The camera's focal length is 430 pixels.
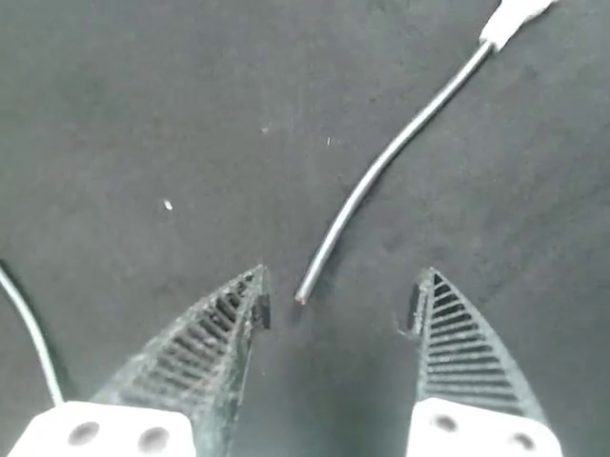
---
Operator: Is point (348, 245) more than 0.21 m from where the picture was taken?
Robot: no
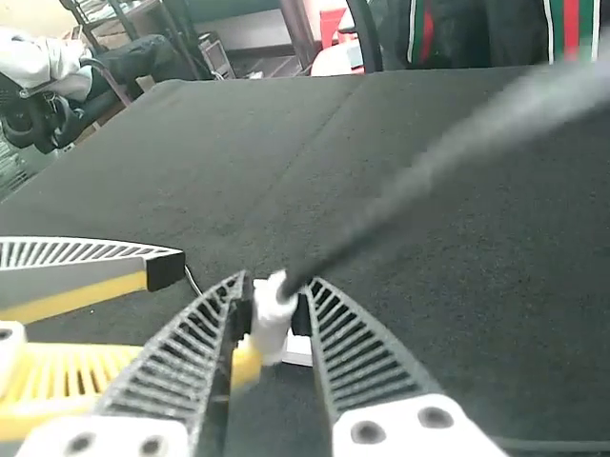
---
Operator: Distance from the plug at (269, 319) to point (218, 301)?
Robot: 0.015 m
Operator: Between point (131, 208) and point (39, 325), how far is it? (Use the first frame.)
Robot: 0.052 m
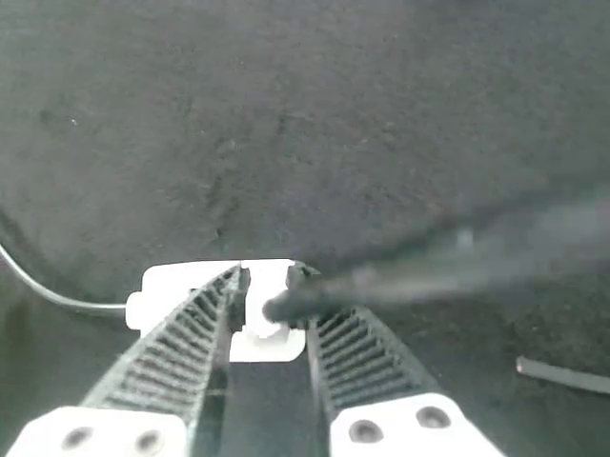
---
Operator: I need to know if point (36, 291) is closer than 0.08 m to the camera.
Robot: no
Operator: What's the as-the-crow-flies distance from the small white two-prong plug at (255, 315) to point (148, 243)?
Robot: 0.051 m
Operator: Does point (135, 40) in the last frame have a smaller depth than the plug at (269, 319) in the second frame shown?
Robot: no
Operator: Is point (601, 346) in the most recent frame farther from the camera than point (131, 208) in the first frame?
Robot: no
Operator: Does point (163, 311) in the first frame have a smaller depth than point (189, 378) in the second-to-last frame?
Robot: no
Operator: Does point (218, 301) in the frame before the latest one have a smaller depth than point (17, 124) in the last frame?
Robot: yes
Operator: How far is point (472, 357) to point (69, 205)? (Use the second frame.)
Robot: 0.471 m
